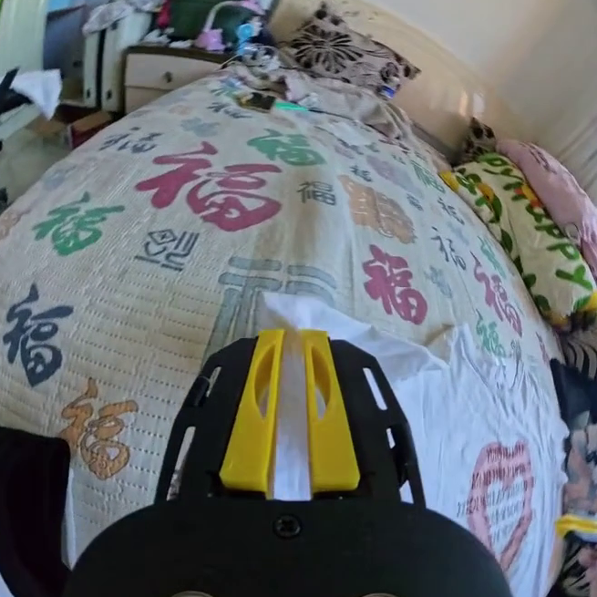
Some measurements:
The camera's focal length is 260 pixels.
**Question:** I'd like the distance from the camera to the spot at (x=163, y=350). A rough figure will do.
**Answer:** 23 cm

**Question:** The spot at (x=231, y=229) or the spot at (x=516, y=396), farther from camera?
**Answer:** The spot at (x=516, y=396)

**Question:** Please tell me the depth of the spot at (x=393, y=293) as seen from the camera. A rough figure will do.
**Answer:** 41 cm

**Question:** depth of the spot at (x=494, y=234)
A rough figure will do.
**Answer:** 100 cm

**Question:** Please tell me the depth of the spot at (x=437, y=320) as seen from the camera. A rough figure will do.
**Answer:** 43 cm

